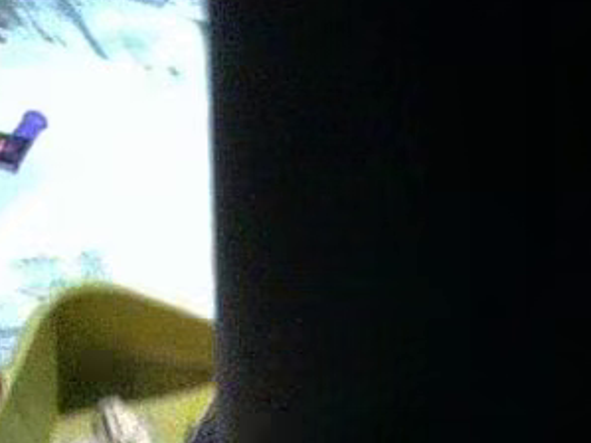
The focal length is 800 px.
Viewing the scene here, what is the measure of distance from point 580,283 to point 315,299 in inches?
0.71

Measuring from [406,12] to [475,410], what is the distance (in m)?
0.03

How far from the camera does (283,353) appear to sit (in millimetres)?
61

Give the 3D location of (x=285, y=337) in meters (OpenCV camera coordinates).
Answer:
(-0.001, 0.009, 0.060)

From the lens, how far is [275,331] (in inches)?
2.39

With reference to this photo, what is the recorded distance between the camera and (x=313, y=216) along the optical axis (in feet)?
0.18

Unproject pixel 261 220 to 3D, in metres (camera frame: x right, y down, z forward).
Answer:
(-0.002, 0.000, 0.058)

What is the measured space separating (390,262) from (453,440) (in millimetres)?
14

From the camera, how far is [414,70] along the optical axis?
50mm

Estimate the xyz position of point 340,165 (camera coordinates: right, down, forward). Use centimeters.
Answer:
(0.3, -0.4, 5.4)

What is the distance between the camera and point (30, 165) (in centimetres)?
133.5

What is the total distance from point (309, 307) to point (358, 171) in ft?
0.04

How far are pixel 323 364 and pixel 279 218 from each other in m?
0.01

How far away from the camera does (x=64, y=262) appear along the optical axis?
3.827ft

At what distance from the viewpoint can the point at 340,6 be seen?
50mm

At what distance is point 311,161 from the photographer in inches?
2.15

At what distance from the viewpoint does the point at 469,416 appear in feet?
0.18
